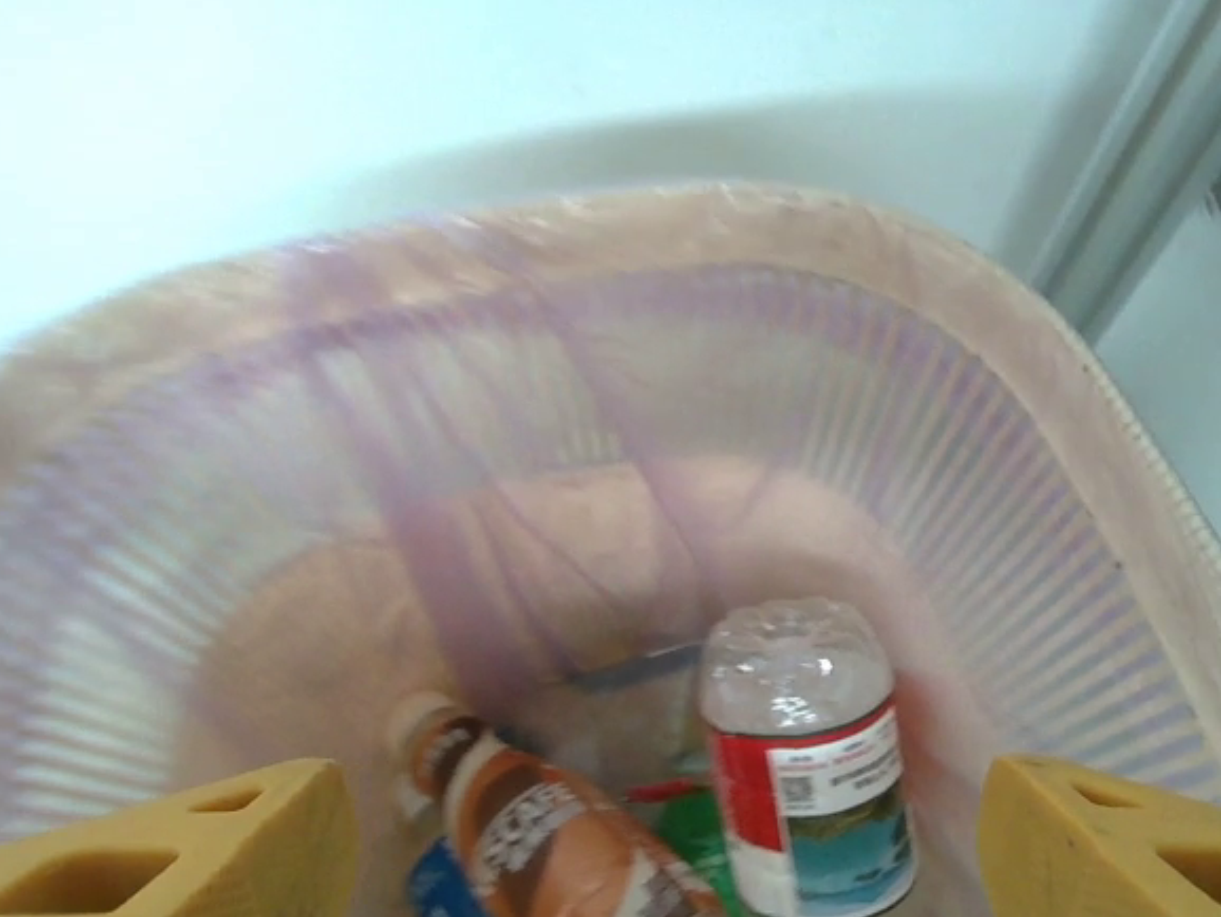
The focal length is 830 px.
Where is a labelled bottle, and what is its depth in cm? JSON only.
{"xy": [600, 905], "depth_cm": 26.5}
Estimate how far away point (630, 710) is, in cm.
36.8
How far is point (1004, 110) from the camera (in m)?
0.346
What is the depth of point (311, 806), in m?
0.084
